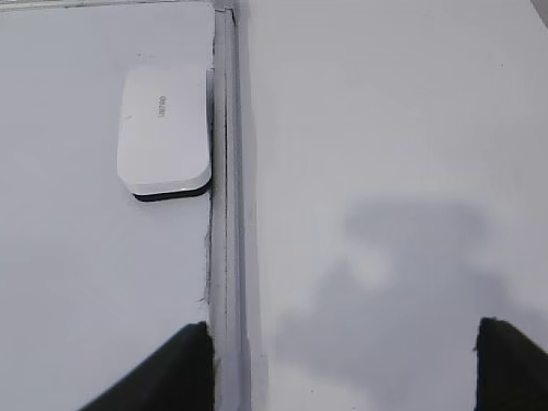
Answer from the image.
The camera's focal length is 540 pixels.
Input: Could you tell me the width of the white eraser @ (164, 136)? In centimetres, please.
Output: ~6.2 cm
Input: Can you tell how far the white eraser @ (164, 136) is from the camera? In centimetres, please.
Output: ~38.6 cm
